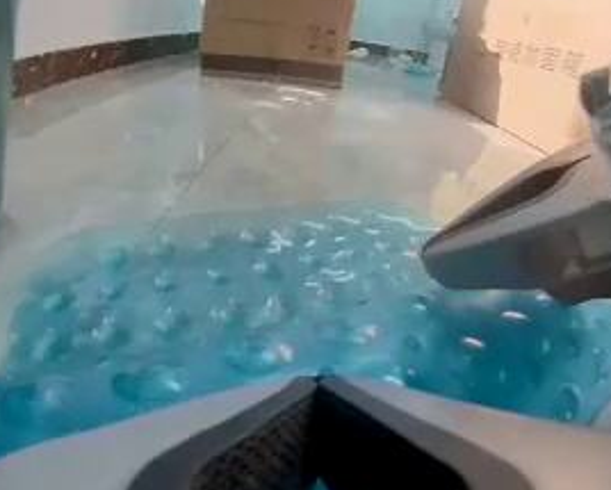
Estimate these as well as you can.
what is distance of the bath mat seen at (256,299) to the camera I'd say 255 millimetres.
Depth to point (388,46), please. 2498 millimetres from the camera.
Depth check: which is nearer the camera, point (240,199) or point (51,7)? That's point (240,199).
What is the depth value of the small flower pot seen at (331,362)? I can't see the small flower pot here.
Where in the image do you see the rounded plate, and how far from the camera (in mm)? I don't see a rounded plate.
